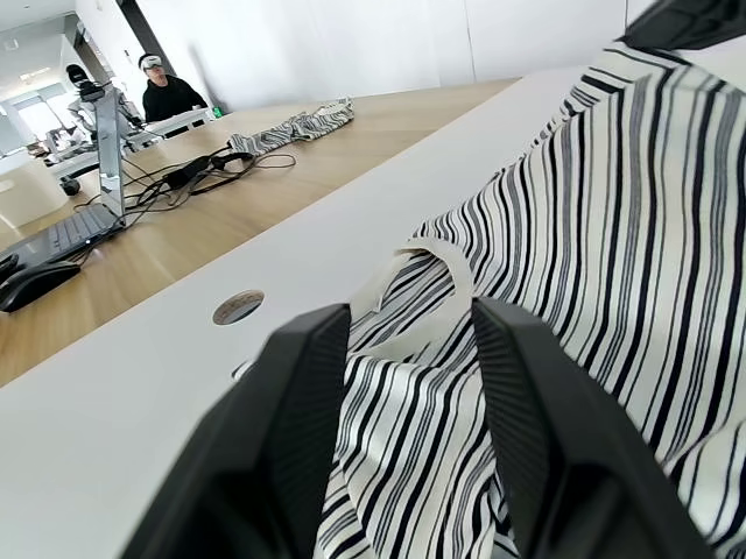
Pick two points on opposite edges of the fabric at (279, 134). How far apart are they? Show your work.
Actual span ≈ 31.1 cm
Endpoints: (233, 150), (352, 110)
Span in pixels = √((352 − 233)² + (150 − 110)²) = 126 px
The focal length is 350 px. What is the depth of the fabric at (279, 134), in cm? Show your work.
Distance = focal length × actual span ÷ span in pixels = 350 × 31.1 ÷ 126 = 86.4 cm
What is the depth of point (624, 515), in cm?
4.8
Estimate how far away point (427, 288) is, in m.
0.268
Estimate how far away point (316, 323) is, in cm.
8.3
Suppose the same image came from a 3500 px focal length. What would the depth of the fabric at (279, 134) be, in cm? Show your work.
Distance = focal length × actual span ÷ span in pixels = 3500 × 31.1 ÷ 126 = 863.9 cm
